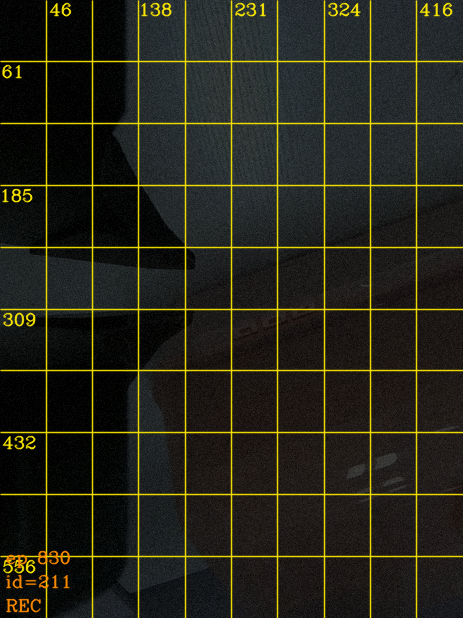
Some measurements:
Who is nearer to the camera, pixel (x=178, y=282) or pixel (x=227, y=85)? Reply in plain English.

Pixel (x=178, y=282) and pixel (x=227, y=85) differ in depth, and the closer of them is pixel (x=227, y=85).

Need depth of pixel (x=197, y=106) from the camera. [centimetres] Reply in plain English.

The distance between the camera and pixel (x=197, y=106) comes out to 27.7 cm.

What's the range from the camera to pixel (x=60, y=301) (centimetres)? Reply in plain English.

Pixel (x=60, y=301) appears at a camera distance of 33.5 cm.

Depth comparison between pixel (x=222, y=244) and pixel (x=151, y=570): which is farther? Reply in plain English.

For pixel (x=222, y=244) versus pixel (x=151, y=570), the deeper object is pixel (x=151, y=570).

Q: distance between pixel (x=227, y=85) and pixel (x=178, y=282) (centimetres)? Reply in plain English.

The 3D distance between pixel (x=227, y=85) and pixel (x=178, y=282) comes to 16.2 cm.

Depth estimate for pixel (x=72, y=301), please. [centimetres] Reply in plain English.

From the lens, pixel (x=72, y=301) is about 33.7 cm away.

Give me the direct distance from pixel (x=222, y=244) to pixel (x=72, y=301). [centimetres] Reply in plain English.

The real-world distance between pixel (x=222, y=244) and pixel (x=72, y=301) is approximately 14.3 cm.

